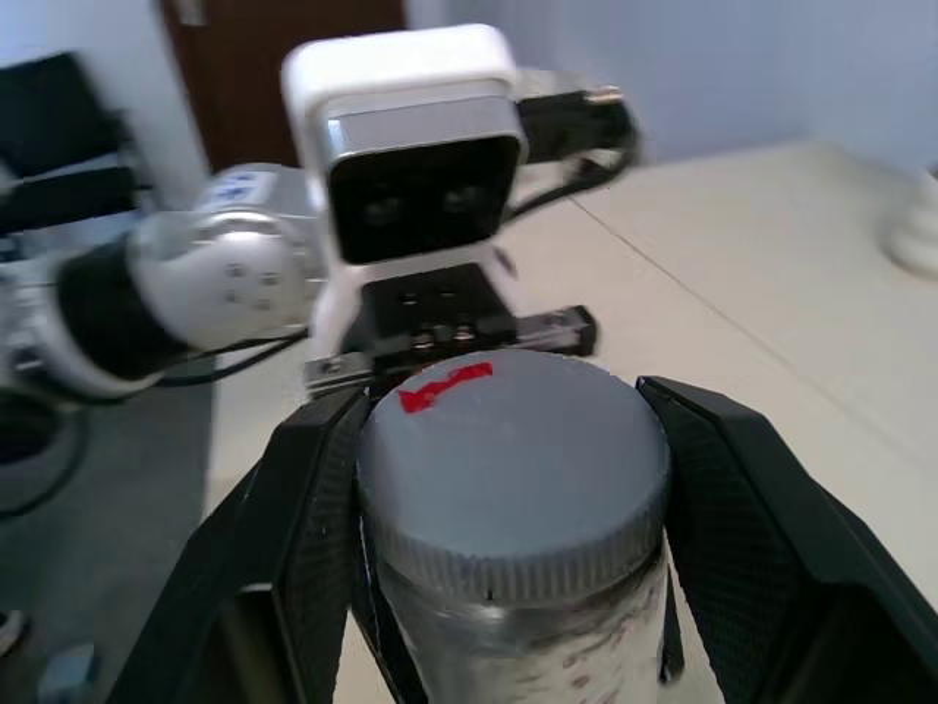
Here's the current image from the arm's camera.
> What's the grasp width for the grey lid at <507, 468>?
43 mm
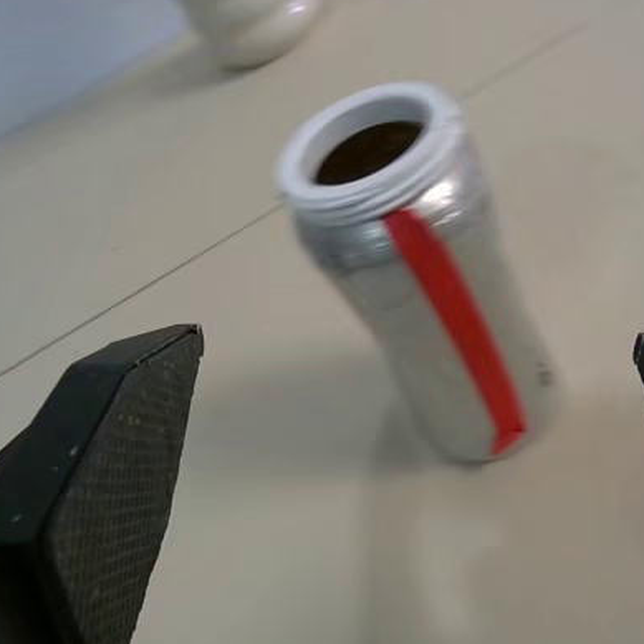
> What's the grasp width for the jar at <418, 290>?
42 mm
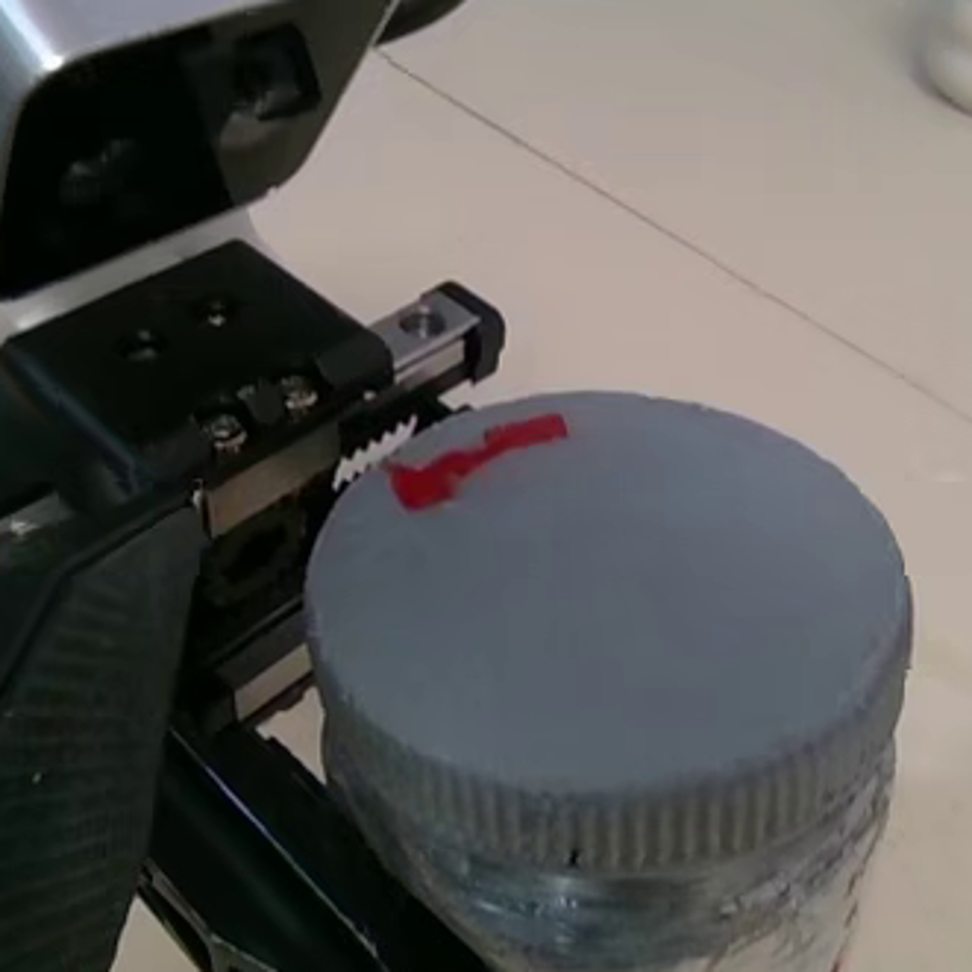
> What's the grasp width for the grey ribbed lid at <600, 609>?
46 mm
